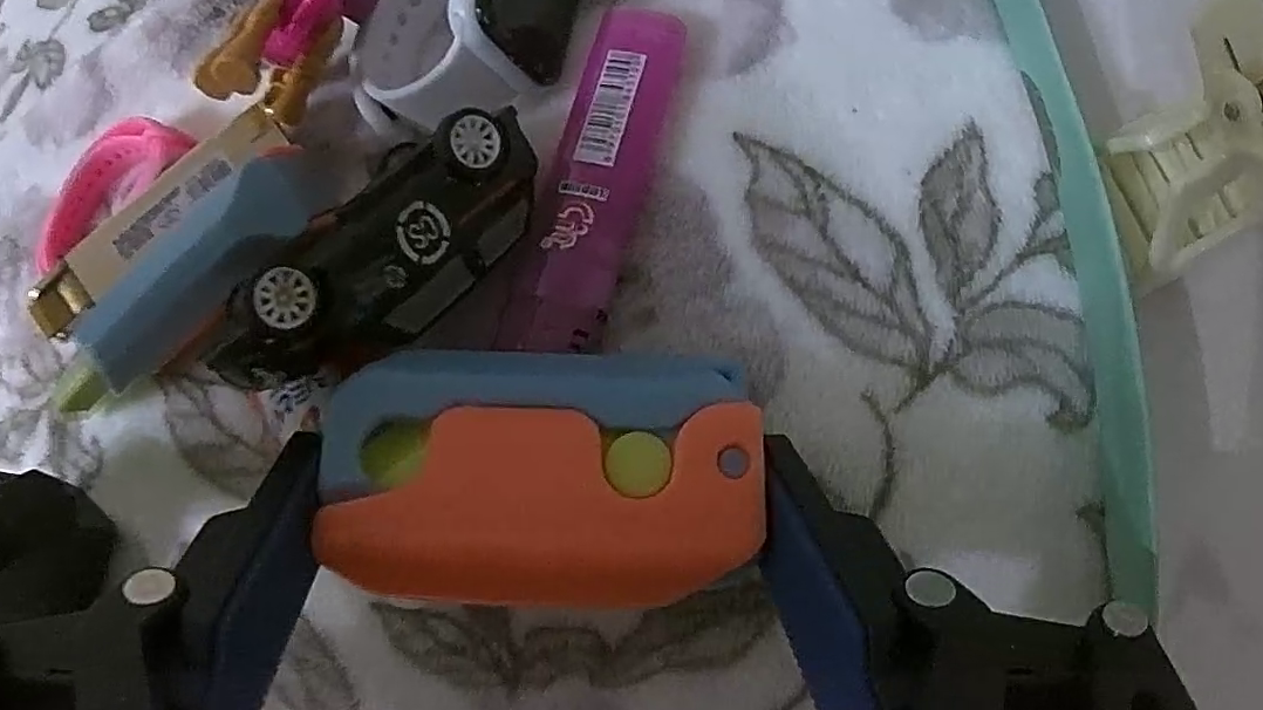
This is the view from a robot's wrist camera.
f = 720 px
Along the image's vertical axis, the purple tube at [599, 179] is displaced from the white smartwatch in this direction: down.
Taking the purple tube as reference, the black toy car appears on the left side in the photo.
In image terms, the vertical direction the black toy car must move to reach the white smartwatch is up.
